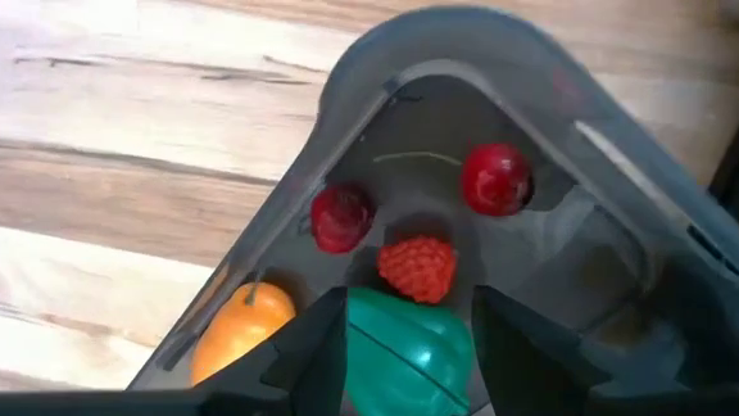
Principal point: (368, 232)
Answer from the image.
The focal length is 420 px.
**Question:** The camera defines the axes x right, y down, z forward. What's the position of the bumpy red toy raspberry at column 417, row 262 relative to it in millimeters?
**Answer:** [14, 10, 138]

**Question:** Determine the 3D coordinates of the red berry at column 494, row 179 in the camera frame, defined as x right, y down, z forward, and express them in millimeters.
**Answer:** [36, -16, 126]

